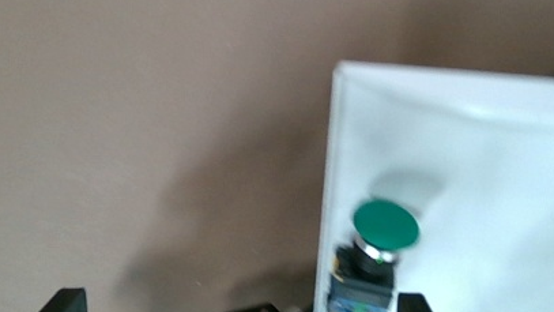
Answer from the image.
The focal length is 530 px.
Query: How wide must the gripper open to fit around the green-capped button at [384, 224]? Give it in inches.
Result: Around 1.4 in, I'd say.
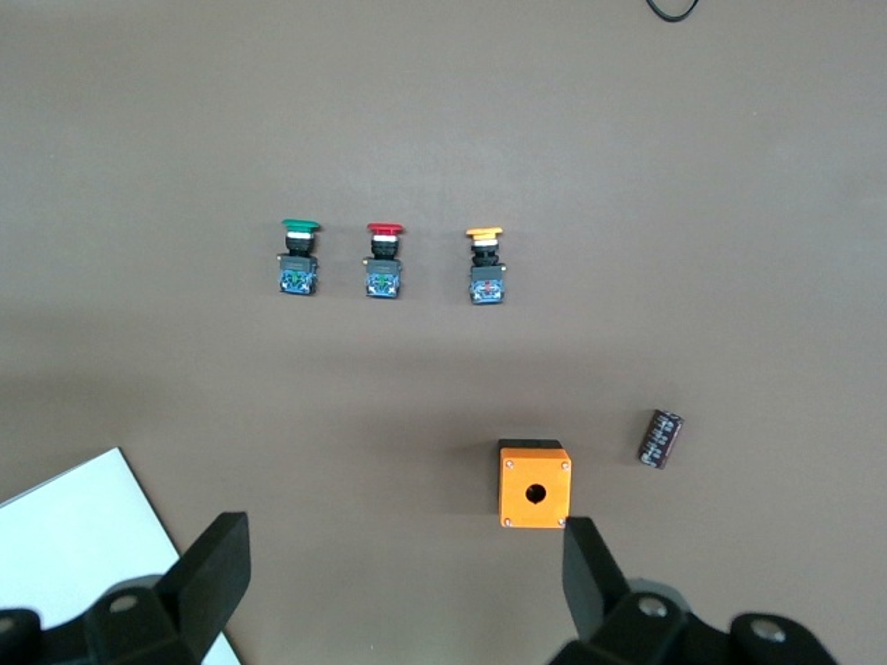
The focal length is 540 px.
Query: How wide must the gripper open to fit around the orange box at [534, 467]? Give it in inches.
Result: Around 2.9 in, I'd say.
